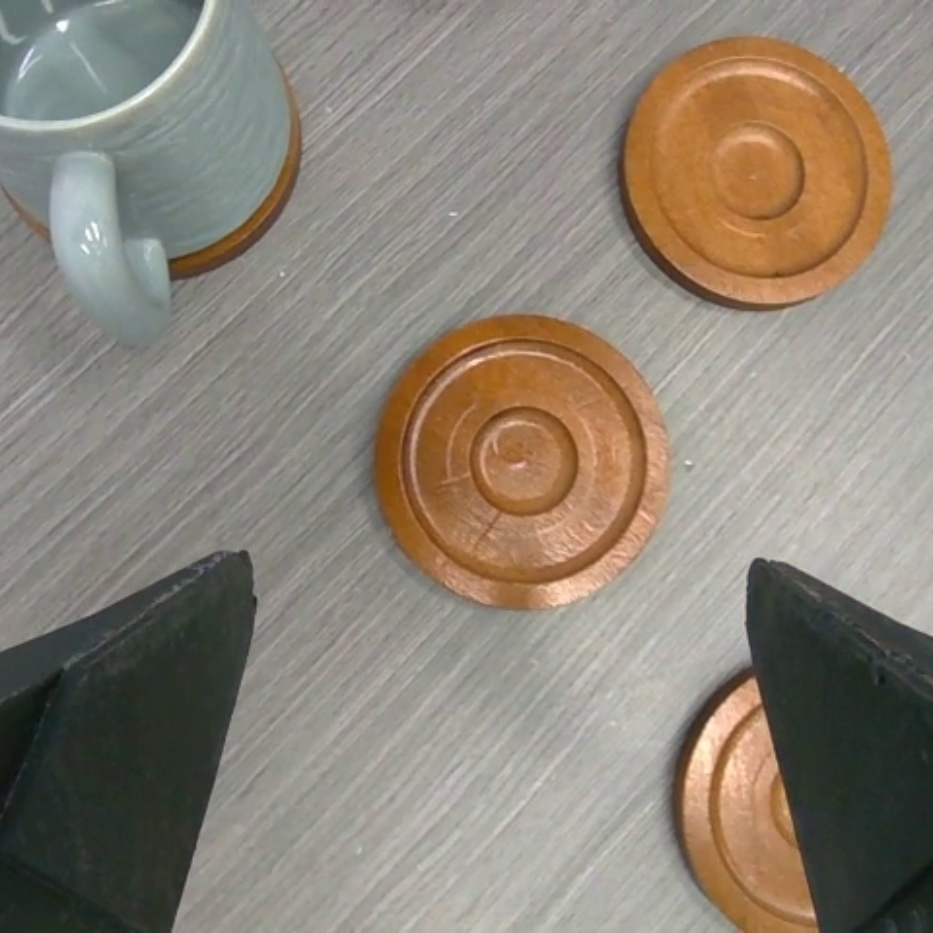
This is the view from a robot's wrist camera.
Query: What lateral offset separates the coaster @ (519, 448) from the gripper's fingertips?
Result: Right 0.6 cm
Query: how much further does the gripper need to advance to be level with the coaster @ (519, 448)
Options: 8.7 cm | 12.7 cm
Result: 12.7 cm
